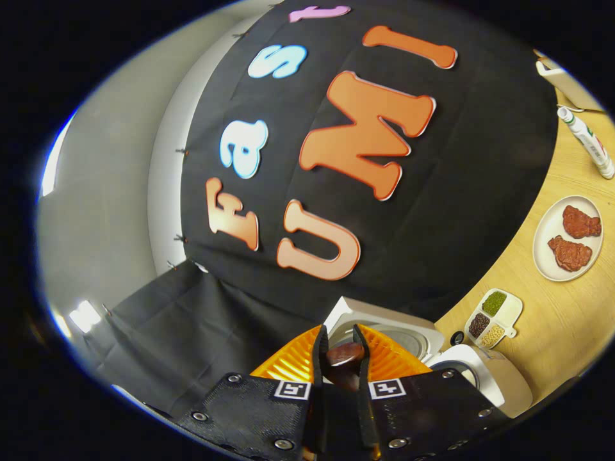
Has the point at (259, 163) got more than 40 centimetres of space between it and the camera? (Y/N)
Y

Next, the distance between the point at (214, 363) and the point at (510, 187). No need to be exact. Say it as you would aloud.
one hundred twenty-five centimetres

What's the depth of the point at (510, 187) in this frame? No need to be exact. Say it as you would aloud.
thirty-five centimetres

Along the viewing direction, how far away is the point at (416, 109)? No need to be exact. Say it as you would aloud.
forty centimetres

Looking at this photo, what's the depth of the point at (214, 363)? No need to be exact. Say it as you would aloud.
sixty-one centimetres

